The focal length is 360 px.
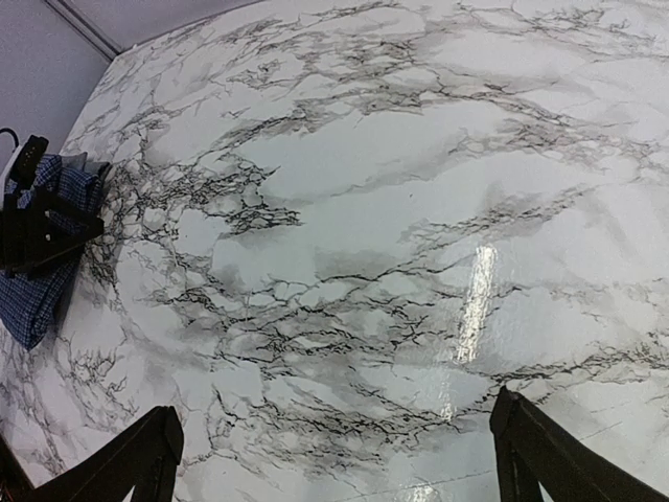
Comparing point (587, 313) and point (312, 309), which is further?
point (312, 309)

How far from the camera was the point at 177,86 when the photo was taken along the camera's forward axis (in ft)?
1.321

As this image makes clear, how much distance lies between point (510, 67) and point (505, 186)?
0.365 ft

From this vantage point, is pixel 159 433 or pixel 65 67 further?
pixel 65 67

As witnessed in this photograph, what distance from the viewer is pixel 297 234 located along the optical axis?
252 mm

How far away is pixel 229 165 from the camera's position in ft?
0.999

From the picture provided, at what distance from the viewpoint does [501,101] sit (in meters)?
0.227

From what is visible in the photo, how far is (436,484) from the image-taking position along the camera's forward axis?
162 millimetres

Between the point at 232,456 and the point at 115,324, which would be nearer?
the point at 232,456

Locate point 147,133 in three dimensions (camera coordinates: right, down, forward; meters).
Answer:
(-0.217, -0.140, 0.387)

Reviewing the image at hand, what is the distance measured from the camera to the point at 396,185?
23.6cm

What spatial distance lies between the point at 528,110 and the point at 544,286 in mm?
128

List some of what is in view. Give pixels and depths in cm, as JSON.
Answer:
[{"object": "check shirt", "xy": [38, 309], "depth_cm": 31.6}]

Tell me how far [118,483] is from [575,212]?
246mm

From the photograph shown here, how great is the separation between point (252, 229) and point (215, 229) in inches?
1.47

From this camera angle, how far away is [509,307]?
0.182 metres

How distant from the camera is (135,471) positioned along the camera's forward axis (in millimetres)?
69

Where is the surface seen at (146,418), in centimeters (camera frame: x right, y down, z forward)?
(-4.8, 4.6, 8.1)
